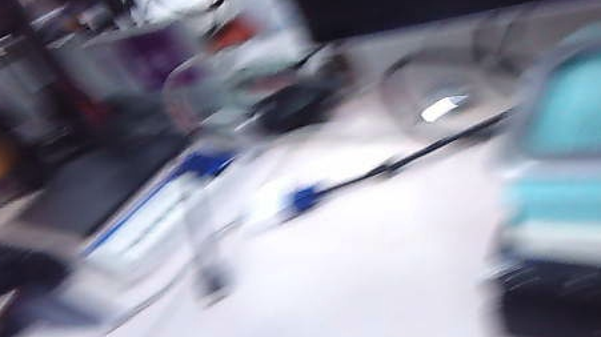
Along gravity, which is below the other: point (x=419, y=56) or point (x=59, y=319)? point (x=419, y=56)
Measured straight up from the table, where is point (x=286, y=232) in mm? 0
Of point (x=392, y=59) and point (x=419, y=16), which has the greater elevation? point (x=419, y=16)
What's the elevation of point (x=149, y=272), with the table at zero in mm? 0
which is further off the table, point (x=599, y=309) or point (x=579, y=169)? point (x=579, y=169)
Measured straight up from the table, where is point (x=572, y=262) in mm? 50
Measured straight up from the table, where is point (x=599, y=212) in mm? 83
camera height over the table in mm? 333
